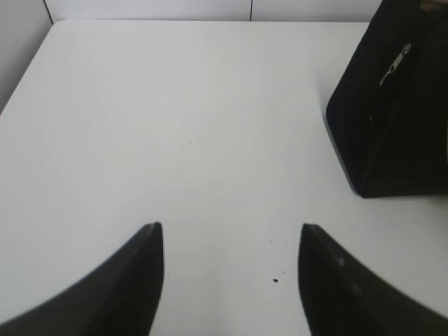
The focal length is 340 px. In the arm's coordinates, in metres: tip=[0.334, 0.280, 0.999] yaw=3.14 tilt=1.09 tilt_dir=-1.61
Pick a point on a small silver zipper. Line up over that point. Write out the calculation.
Small silver zipper: at (397, 64)
Where the gripper would land: below the image
Error right in the image ≈ 0.172 m
Error up in the image ≈ 0.241 m
Image right, in the arm's axes = (cos(yaw), sin(yaw)) = (cos(3.14), sin(3.14)) = (-1.000, 0.002)
Image up, in the arm's axes = (-sin(yaw), cos(yaw)) = (-0.002, -1.000)
Move = error right × image right + error up × image up = 0.172 × (-1.000, 0.002) + 0.241 × (-0.002, -1.000) = (-0.172, -0.241) m
Goal = tip + move = (0.334, 0.280) + (-0.172, -0.241) = (0.162, 0.039) m
Length of the move = √((-0.172)² + (-0.241)²) = 0.296 m
Lined up before moving (within 0.02 m)? 0.296 ≥ 0.02, so no
